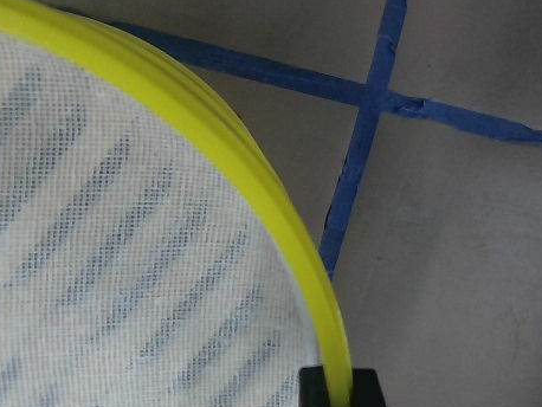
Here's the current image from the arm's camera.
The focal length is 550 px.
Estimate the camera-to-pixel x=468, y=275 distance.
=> 10.5 inches
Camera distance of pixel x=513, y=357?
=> 11.1 inches
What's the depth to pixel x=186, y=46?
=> 8.8 inches
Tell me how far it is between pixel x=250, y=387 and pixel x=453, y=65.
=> 6.4 inches
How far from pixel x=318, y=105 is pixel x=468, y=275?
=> 4.4 inches
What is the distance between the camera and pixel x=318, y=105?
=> 9.3 inches
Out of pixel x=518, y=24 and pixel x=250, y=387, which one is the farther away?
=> Pixel x=518, y=24
